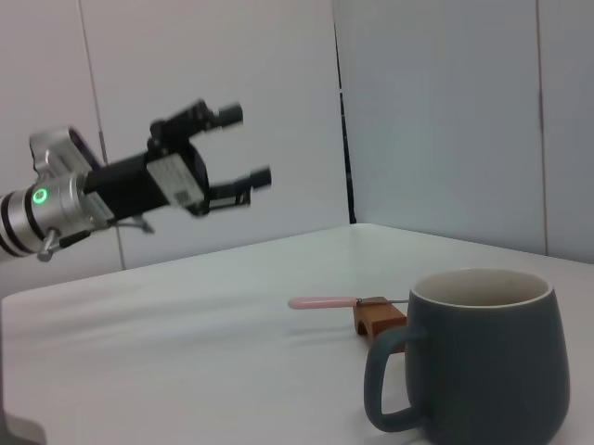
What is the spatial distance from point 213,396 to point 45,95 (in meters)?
0.578

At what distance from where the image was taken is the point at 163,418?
0.391 metres

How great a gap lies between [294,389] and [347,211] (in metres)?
0.654

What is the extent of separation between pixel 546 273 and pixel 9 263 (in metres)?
0.717

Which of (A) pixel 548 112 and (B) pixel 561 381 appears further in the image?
(A) pixel 548 112

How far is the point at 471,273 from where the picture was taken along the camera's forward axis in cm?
36.8

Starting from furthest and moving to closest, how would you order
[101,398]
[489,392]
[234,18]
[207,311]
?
[234,18]
[207,311]
[101,398]
[489,392]

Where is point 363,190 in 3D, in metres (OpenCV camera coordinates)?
(0.109, -0.061, 1.019)

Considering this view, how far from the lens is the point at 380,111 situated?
92.9 centimetres

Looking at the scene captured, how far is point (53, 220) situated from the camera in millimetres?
513

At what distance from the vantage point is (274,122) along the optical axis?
0.958 m

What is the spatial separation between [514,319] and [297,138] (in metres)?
0.727

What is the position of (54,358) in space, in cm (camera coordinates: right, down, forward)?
(-23.0, 12.4, 52.3)

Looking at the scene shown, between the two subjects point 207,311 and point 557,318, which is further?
point 207,311

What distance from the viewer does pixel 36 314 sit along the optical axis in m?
0.669

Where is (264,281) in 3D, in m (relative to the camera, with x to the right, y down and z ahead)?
(-0.051, 0.074, 0.720)

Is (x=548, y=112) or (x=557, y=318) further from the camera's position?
(x=548, y=112)

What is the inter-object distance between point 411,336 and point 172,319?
0.354 metres

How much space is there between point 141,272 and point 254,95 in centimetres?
34.2

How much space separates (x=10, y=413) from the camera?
419 millimetres

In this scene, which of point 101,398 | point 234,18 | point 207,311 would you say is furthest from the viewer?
point 234,18

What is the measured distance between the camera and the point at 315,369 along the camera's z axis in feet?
1.454

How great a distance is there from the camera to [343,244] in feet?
2.918
